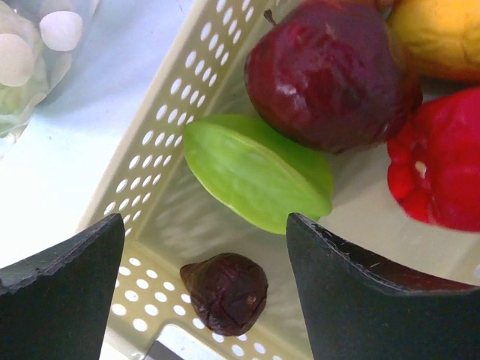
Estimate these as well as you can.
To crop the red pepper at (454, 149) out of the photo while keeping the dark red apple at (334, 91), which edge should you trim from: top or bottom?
Bottom.
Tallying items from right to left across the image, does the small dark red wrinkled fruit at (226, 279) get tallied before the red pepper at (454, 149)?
No.
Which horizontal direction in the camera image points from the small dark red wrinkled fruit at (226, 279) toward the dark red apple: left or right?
Right.
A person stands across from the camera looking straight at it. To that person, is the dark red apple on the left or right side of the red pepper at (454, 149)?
Right.
